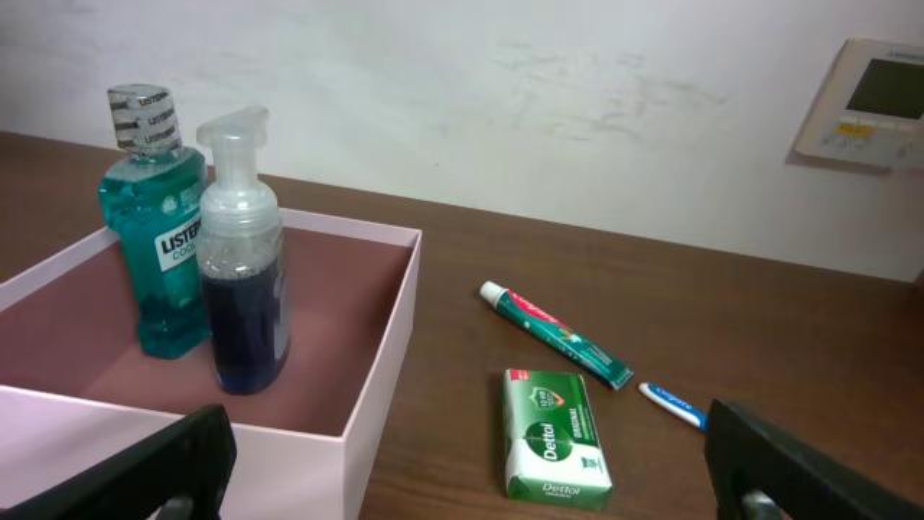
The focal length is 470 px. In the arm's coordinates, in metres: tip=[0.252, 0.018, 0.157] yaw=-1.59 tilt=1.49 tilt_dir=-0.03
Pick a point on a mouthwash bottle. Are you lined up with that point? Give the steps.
Mouthwash bottle: pixel (152, 185)
Going straight down, the gripper lands: below the picture
Offset right in the picture ≈ -0.174 m
Offset up in the picture ≈ 0.185 m
Picture right, in the arm's axes = (cos(yaw), sin(yaw)) = (cos(-1.59), sin(-1.59)) = (-0.019, -1.000)
Picture up, in the arm's axes = (-sin(yaw), cos(yaw)) = (1.000, -0.019)
Move = offset right * picture right + offset up * picture up = -0.174 * (-0.019, -1.000) + 0.185 * (1.000, -0.019) = (0.188, 0.170) m
New position = tip + move = (0.252, 0.018) + (0.188, 0.170) = (0.440, 0.188) m
Distance to move = sqrt(0.188^2 + 0.170^2) = 0.253 m
Lined up (within 0.02 m)? 0.253 >= 0.02, so no
